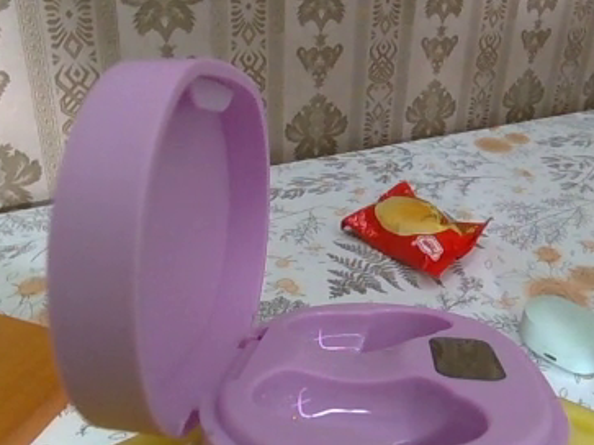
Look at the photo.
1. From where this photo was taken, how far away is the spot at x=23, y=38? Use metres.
0.488 m
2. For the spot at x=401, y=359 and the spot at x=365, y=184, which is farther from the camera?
The spot at x=365, y=184
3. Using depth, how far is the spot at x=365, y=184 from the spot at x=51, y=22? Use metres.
0.286 m
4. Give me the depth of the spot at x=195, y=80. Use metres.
0.069 m
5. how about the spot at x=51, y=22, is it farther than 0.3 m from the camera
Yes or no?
Yes
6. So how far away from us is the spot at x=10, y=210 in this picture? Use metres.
0.544 m
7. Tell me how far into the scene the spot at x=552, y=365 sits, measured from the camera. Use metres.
0.385 m
